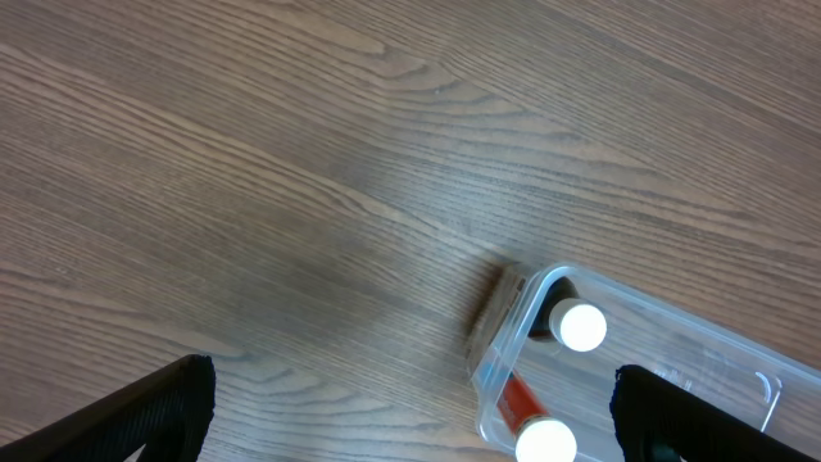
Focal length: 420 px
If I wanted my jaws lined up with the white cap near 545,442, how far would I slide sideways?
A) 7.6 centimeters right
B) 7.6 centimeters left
A) 7.6 centimeters right

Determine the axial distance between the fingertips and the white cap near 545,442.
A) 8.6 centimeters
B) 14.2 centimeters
A) 8.6 centimeters

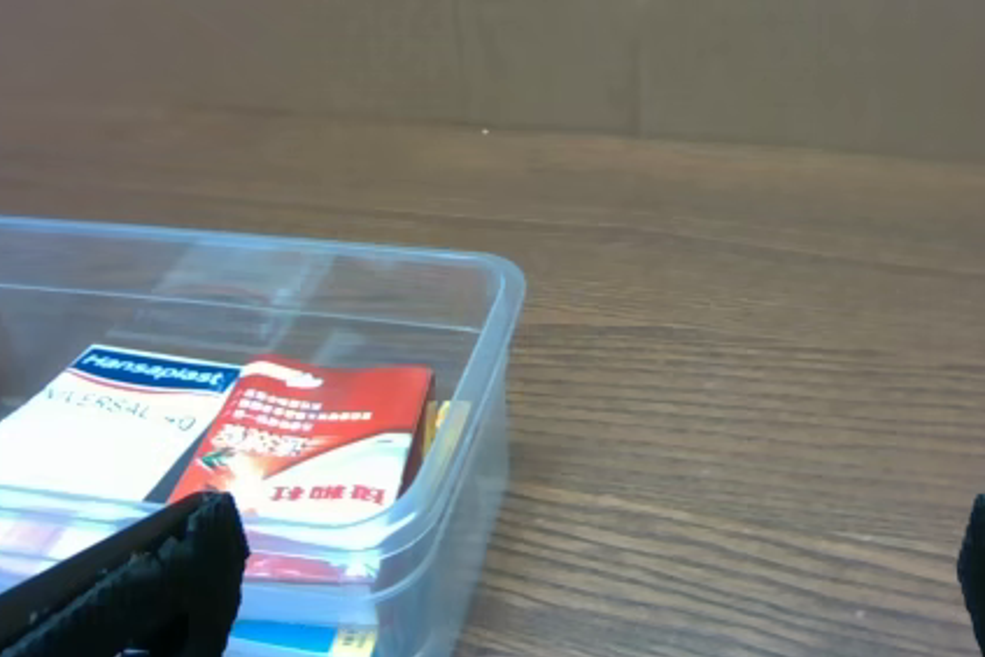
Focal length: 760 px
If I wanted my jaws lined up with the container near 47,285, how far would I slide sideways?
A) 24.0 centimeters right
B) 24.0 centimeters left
B) 24.0 centimeters left

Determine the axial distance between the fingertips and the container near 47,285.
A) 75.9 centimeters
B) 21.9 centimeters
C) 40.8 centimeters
B) 21.9 centimeters

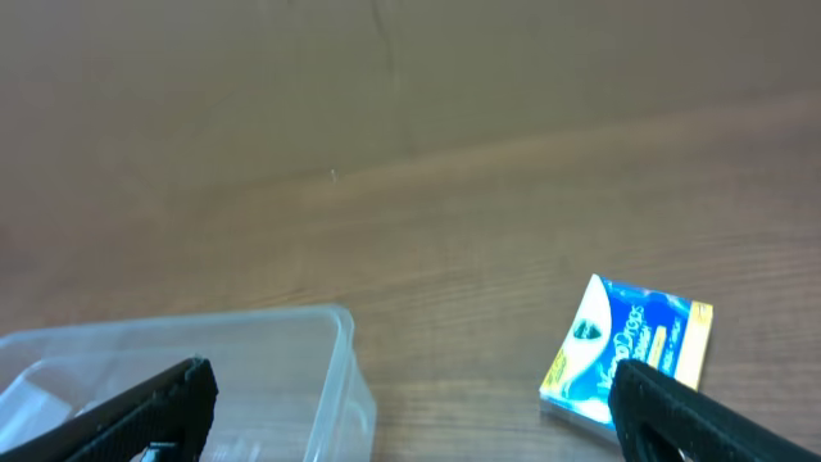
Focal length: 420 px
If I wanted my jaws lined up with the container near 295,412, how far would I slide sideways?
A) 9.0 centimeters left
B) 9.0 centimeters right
A) 9.0 centimeters left

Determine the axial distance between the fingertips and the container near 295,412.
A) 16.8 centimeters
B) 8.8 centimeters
A) 16.8 centimeters

